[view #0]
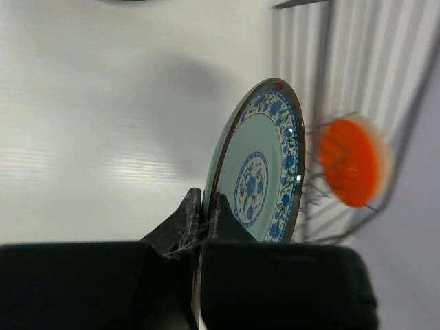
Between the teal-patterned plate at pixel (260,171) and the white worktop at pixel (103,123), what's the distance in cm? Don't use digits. Eighteen centimetres
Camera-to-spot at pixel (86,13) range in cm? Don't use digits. Twenty-four centimetres
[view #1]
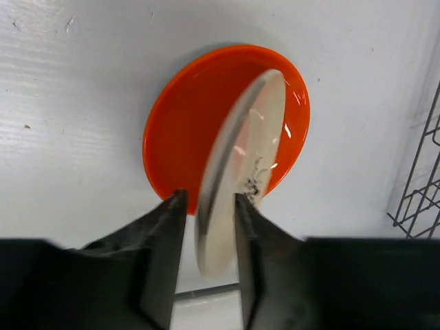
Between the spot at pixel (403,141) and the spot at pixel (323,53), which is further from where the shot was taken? The spot at pixel (403,141)
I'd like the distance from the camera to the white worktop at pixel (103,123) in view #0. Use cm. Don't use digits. Twenty-eight centimetres
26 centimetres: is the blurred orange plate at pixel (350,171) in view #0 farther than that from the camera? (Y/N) Y
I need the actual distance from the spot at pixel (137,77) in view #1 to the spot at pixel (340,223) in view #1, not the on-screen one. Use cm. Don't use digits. Thirty-five centimetres
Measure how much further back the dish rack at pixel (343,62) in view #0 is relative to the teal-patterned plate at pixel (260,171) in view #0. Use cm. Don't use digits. Twenty-five centimetres
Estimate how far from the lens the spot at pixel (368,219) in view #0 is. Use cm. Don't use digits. Seventy-eight centimetres
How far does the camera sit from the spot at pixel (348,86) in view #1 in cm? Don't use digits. Twenty-seven centimetres
